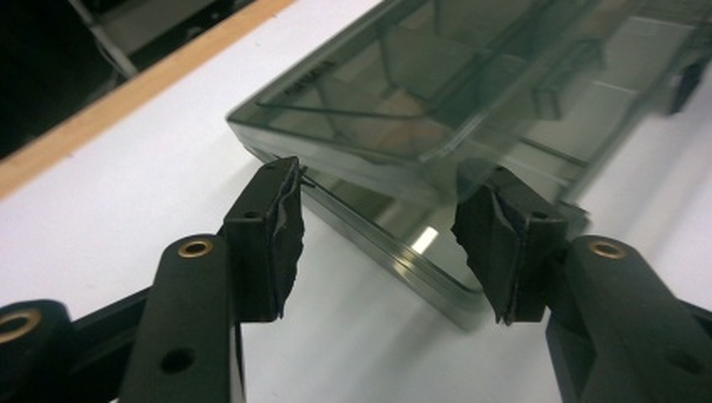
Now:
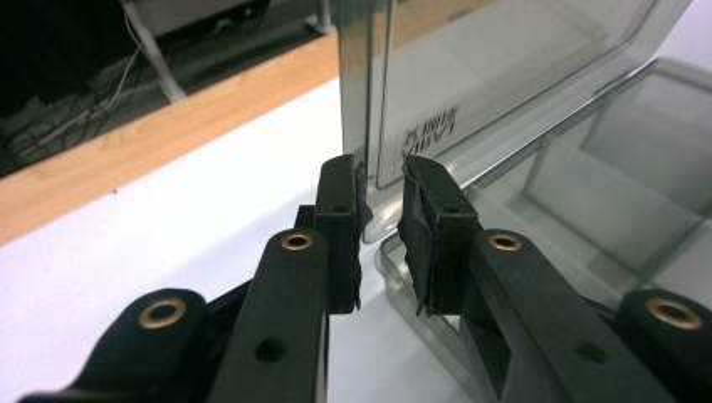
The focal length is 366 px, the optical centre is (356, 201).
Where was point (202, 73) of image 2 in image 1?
hidden
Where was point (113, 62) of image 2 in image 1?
[95, 89]
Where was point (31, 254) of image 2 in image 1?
[8, 212]
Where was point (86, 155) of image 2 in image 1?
[51, 141]
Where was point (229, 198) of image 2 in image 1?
[161, 142]
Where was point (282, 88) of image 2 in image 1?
[212, 55]
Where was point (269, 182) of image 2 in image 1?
[193, 123]
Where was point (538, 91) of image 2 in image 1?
out of view
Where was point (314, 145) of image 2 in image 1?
[230, 88]
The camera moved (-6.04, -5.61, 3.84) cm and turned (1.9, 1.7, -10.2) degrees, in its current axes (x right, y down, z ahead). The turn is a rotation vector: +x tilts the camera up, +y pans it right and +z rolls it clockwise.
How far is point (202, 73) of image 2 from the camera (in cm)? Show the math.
Same point in image 1: hidden, so can't triangulate
Depth by eye ≈ 159.8 cm
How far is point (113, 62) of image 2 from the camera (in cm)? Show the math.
Same point in image 1: (95, 89)
Lens distortion: small
Without the rotation = (95, 89) rotated by (-1.9, -1.7, 10.2) degrees = (105, 54)
Disparity in x = 105 − 113 = -8 px, too small to triangulate
Depth by eye ≈ 165.6 cm
